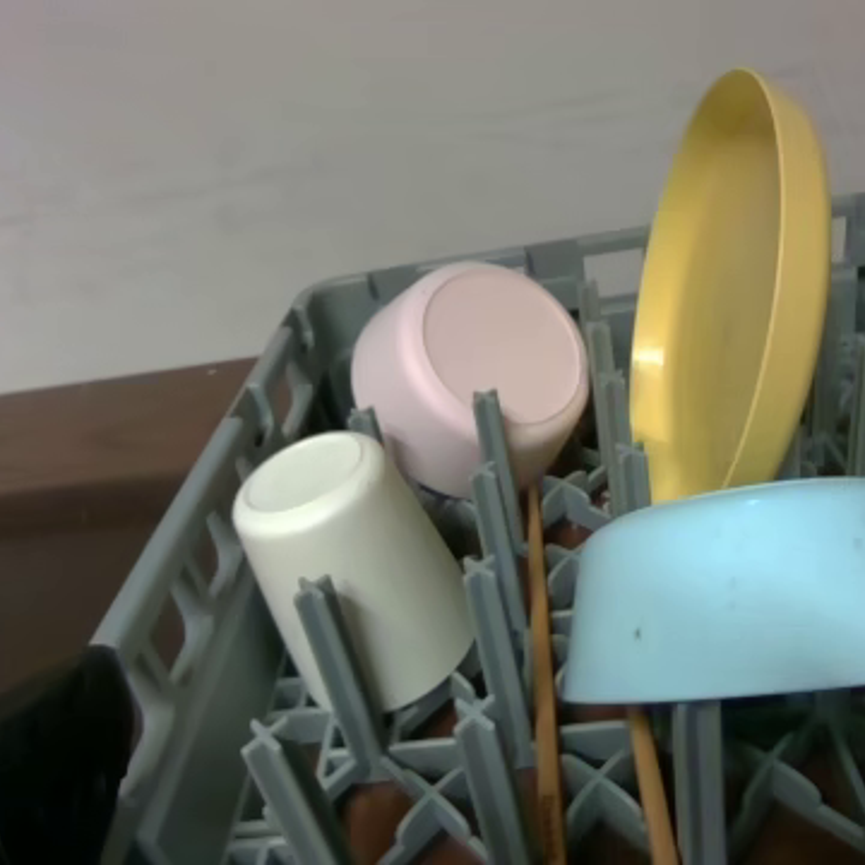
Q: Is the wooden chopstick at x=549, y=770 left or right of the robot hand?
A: Right
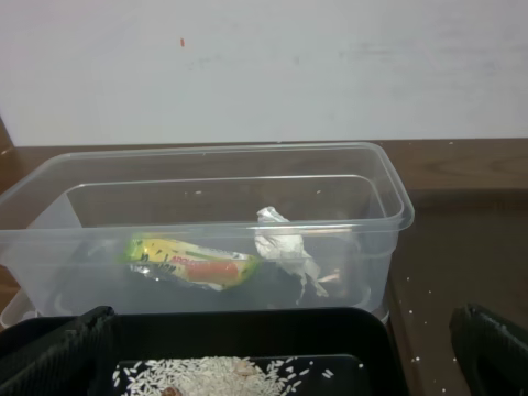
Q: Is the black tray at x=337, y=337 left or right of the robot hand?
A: Right
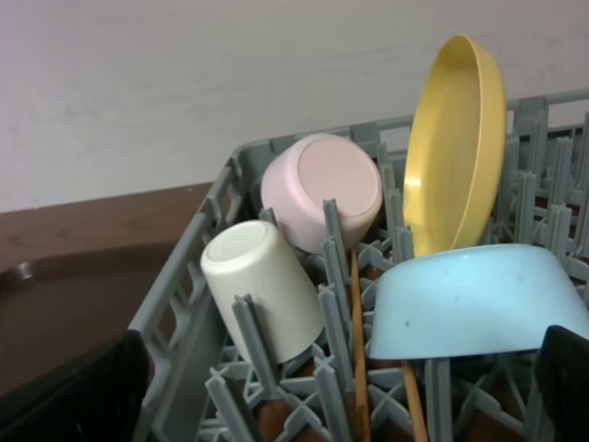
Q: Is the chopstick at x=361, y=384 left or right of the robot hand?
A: Right
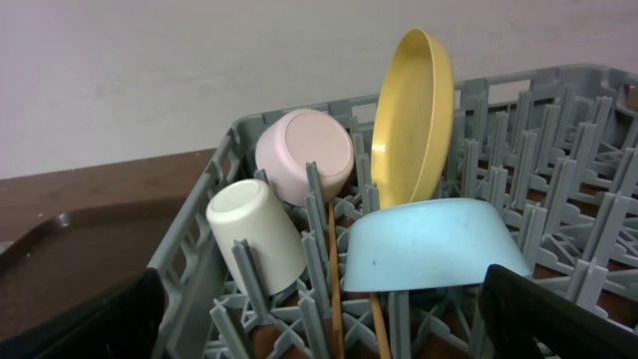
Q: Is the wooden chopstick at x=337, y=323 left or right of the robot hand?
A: Right
